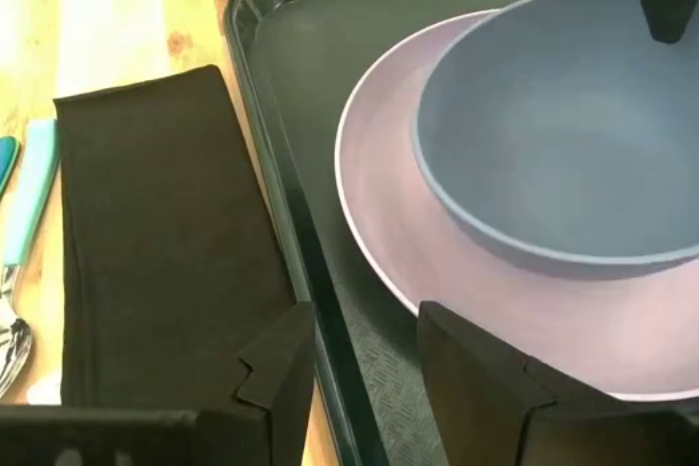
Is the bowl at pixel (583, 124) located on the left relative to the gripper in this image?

no

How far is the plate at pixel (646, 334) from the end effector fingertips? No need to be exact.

19cm

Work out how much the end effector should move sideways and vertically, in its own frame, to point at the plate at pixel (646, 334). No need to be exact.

15cm to the right, 6cm down

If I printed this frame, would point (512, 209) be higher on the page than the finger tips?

yes

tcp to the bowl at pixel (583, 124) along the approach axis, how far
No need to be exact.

15cm

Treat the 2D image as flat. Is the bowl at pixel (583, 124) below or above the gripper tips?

above

